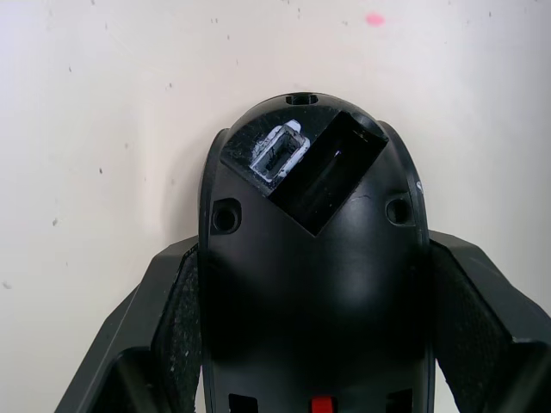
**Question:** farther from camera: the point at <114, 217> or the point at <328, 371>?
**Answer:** point at <114, 217>

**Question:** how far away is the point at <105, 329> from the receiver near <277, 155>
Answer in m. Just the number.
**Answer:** 0.051

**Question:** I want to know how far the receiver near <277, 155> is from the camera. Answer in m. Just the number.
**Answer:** 0.082

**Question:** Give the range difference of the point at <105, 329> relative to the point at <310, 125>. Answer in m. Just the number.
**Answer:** -0.023

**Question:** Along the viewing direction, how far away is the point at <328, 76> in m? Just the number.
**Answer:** 0.109

